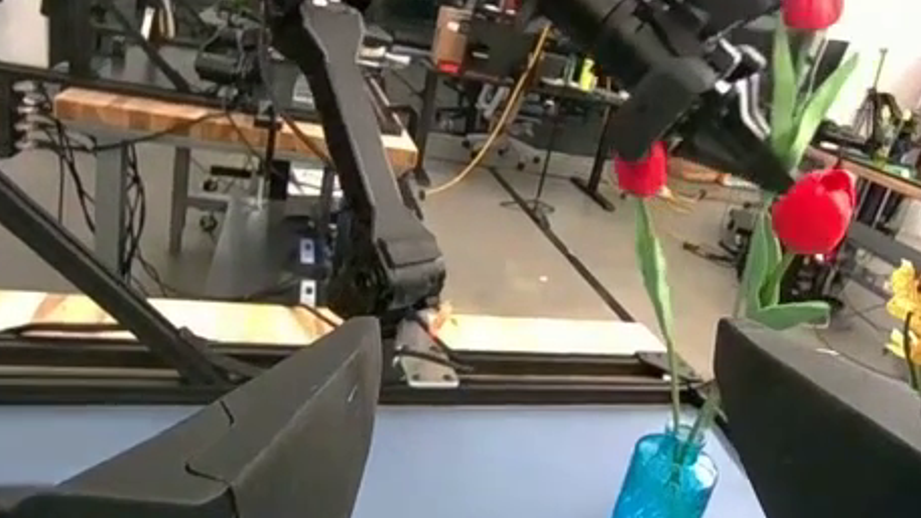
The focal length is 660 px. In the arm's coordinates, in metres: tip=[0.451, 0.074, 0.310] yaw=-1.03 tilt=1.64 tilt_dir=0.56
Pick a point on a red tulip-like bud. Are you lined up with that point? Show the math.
Red tulip-like bud: at (813, 212)
Spot straight below the gripper: below the picture
Error right in the picture ≈ 0.142 m
Error up in the picture ≈ 0.210 m
Picture right, in the arm's axes = (cos(yaw), sin(yaw)) = (cos(-1.03), sin(-1.03)) = (0.515, -0.857)
Picture up, in the arm's axes = (-sin(yaw), cos(yaw)) = (0.857, 0.515)
Move = error right × picture right + error up × picture up = 0.142 × (0.515, -0.857) + 0.210 × (0.857, 0.515) = (0.253, -0.014) m
New position = tip + move = (0.451, 0.074) + (0.253, -0.014) = (0.704, 0.060) m
Distance to move = √(0.253² + (-0.014)²) = 0.253 m
Lined up (within 0.02 m)? 0.253 ≥ 0.02, so no
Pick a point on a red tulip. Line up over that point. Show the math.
Red tulip: at (641, 174)
Spot straight below the gripper: below the picture
Error right in the picture ≈ 0.068 m
Error up in the picture ≈ 0.261 m
Picture right, in the arm's axes = (cos(yaw), sin(yaw)) = (cos(-1.03), sin(-1.03)) = (0.515, -0.857)
Picture up, in the arm's axes = (-sin(yaw), cos(yaw)) = (0.857, 0.515)
Move = error right × picture right + error up × picture up = 0.068 × (0.515, -0.857) + 0.261 × (0.857, 0.515) = (0.259, 0.076) m
New position = tip + move = (0.451, 0.074) + (0.259, 0.076) = (0.710, 0.150) m
Distance to move = √(0.259² + 0.076²) = 0.270 m
Lined up before the move (within 0.02 m)? 0.270 ≥ 0.02, so no
